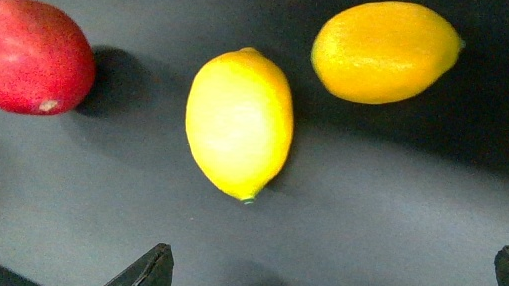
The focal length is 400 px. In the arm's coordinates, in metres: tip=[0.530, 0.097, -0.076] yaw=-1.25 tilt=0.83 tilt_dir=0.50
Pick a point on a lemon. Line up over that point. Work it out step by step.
Lemon: pixel (240, 122)
Going straight down, the gripper lands at: (357, 277)
Error right in the picture ≈ -0.060 m
Error up in the picture ≈ 0.081 m
Picture right, in the arm's axes = (cos(yaw), sin(yaw)) = (cos(-1.25), sin(-1.25)) = (0.315, -0.949)
Picture up, in the arm's axes = (-sin(yaw), cos(yaw)) = (0.949, 0.315)
Move = error right × picture right + error up × picture up = -0.060 × (0.315, -0.949) + 0.081 × (0.949, 0.315) = (0.058, 0.082) m
Goal = tip + move = (0.530, 0.097) + (0.058, 0.082) = (0.588, 0.179) m
Length of the move = √(0.058² + 0.082²) = 0.100 m
Lined up before the move (within 0.02 m)? 0.100 ≥ 0.02, so no
